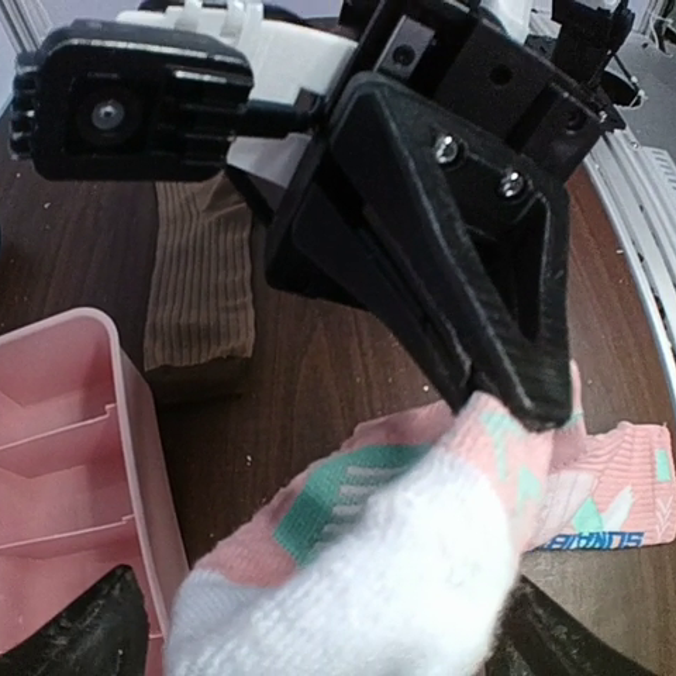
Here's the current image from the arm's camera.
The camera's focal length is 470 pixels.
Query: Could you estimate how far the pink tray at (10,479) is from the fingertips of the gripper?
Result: approx. 26.7 centimetres
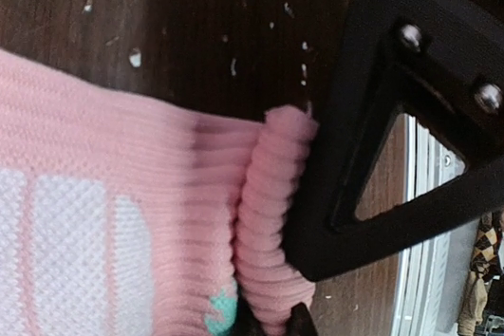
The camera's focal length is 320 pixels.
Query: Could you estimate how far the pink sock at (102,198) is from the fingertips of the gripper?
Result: approx. 6.6 centimetres
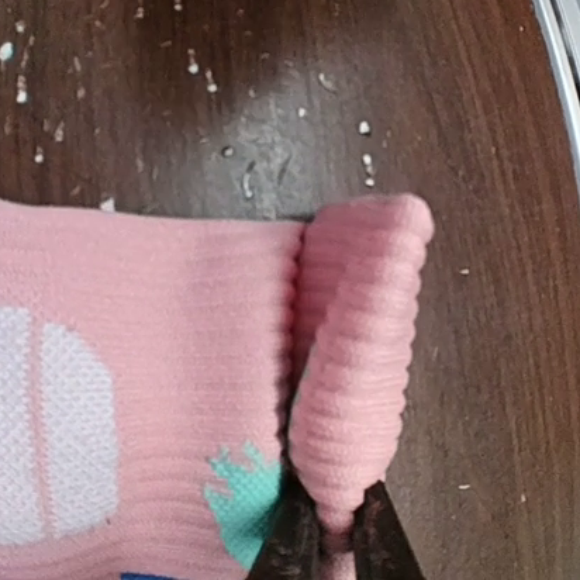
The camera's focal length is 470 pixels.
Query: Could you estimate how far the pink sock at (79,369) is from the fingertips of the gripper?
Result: approx. 6.0 centimetres
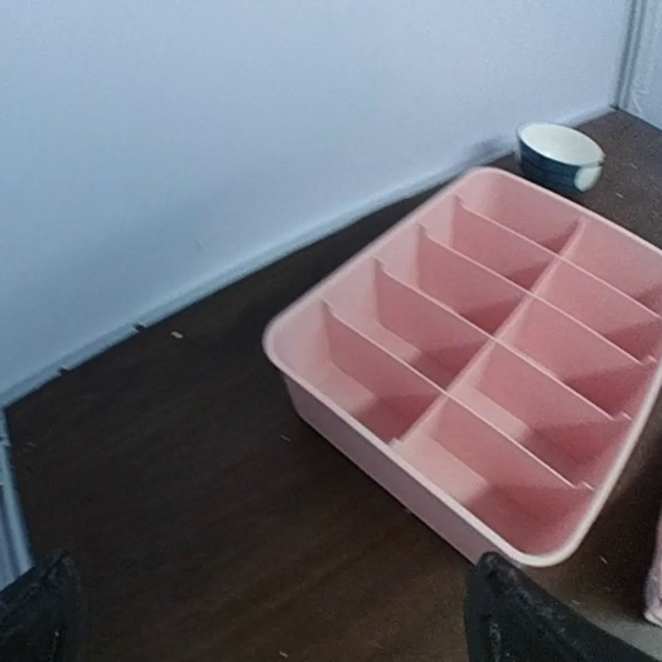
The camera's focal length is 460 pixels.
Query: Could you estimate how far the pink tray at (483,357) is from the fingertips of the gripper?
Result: approx. 25.8 centimetres
